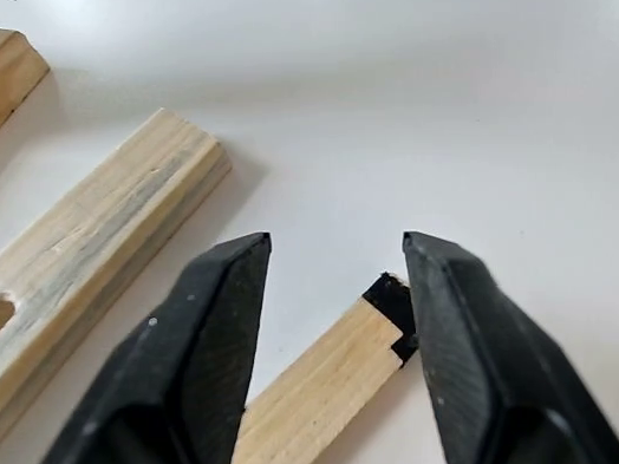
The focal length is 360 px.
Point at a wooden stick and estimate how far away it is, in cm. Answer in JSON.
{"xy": [69, 266], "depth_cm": 14.5}
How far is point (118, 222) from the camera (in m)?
0.15
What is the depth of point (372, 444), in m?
0.11
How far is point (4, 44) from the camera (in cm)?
19.7
